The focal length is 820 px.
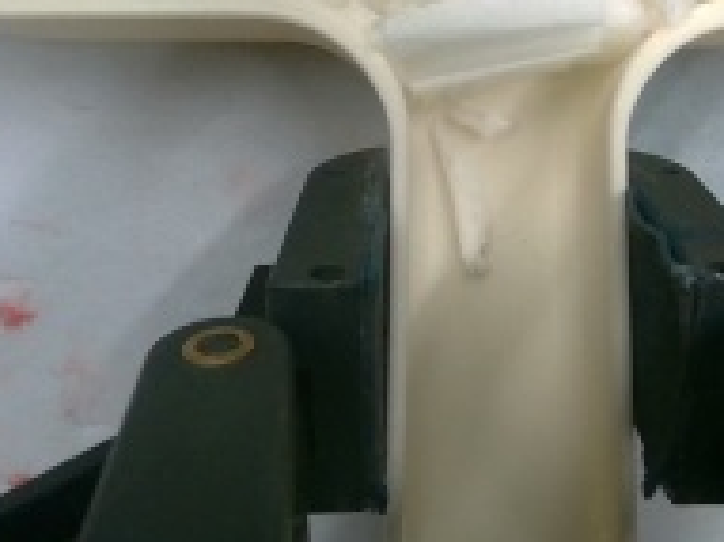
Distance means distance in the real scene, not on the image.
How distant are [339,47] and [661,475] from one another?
0.053 meters

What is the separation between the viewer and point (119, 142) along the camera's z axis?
0.108 meters

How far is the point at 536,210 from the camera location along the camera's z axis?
92 mm

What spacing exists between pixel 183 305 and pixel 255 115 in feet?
0.085

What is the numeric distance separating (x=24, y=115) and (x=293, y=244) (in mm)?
51

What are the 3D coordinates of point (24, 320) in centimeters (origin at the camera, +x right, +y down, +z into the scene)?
(-4.2, 0.6, 10.8)

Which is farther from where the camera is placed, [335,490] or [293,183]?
[293,183]

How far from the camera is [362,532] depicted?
10.6cm

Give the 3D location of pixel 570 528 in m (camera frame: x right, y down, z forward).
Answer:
(0.024, 0.029, 0.090)

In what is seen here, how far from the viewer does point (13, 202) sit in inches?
4.25

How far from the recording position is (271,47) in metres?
0.107

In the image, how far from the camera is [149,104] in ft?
0.353

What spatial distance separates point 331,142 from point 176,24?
27mm

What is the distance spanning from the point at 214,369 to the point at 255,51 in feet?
0.184

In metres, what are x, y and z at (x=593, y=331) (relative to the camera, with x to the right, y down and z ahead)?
(0.026, 0.007, 0.089)

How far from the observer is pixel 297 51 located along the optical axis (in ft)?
0.350

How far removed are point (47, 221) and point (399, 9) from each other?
0.172ft

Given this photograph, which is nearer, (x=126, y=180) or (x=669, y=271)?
(x=669, y=271)

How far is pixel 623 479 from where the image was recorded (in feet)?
0.273

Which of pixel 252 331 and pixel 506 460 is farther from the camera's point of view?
pixel 506 460

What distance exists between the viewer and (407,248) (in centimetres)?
8.8
